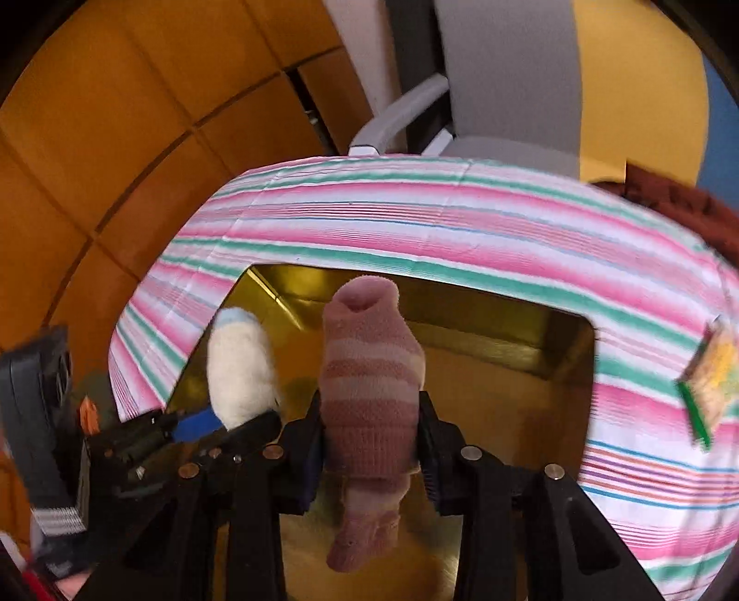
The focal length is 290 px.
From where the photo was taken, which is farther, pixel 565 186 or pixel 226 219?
pixel 226 219

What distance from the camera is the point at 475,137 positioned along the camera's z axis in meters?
0.655

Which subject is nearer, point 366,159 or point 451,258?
point 451,258

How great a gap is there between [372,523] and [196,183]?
2.728 feet

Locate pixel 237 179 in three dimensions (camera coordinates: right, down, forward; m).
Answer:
(-0.295, -0.325, 0.534)

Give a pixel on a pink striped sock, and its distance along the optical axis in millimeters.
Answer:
(370, 407), 88 millimeters

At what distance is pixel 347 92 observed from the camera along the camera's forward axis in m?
0.886

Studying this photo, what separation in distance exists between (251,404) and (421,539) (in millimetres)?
131

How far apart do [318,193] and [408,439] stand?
0.353 metres

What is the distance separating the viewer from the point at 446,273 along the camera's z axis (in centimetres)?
22.2

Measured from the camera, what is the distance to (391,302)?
0.114 m

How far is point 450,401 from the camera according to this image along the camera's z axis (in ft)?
0.565

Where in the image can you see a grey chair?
(504,79)

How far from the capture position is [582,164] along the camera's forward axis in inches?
18.81

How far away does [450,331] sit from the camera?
7.62 inches

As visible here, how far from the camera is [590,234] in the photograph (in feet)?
0.619

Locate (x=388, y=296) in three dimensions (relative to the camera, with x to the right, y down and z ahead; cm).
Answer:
(0.8, -1.1, 11.7)

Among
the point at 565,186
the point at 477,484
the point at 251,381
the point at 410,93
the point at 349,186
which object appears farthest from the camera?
the point at 410,93

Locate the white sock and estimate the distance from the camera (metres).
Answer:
(240, 370), 0.147 metres

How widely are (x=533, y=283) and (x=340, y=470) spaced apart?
0.188 m
